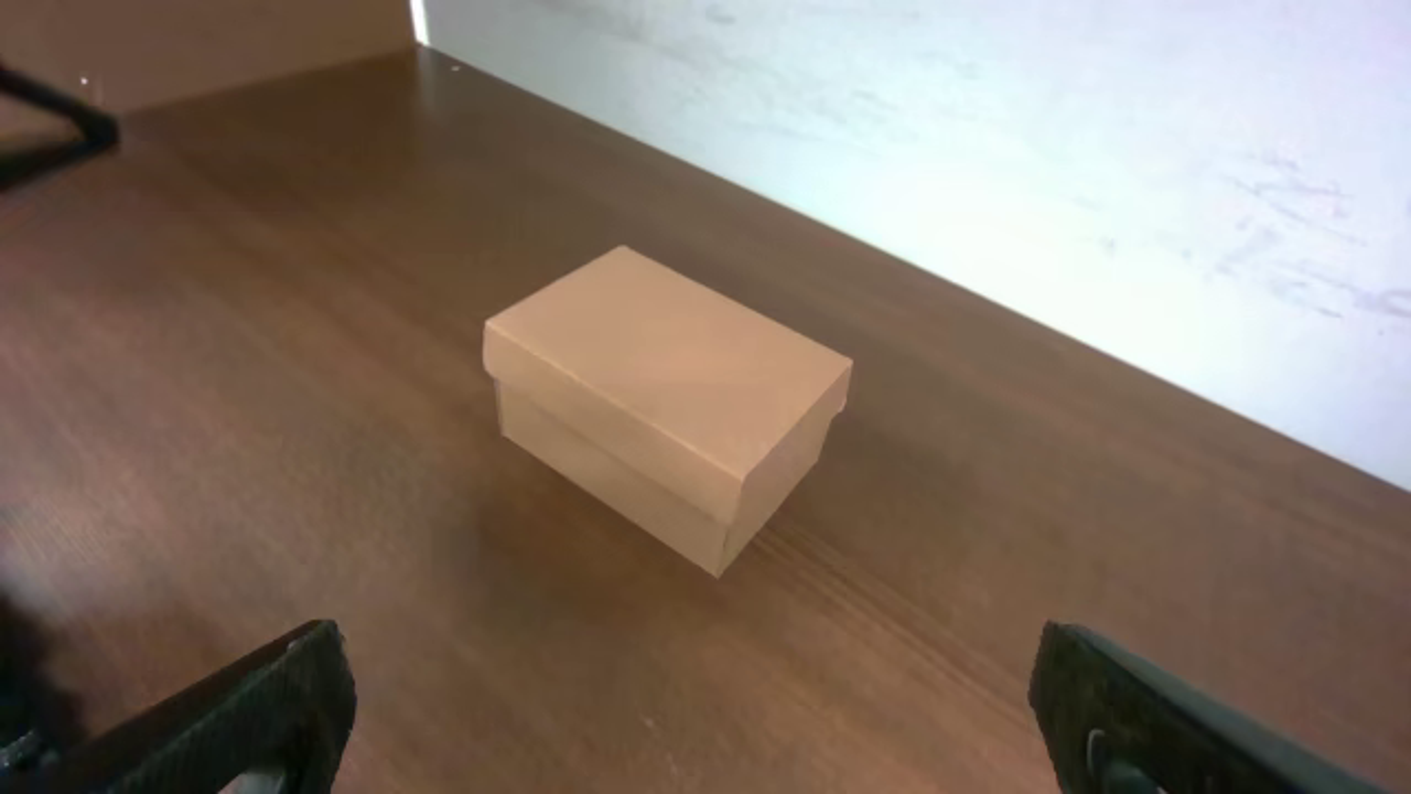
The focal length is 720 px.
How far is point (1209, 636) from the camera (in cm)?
46.7
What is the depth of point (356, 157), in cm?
80.2
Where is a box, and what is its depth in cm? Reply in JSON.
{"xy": [669, 395], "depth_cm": 42.2}
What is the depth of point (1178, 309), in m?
0.641
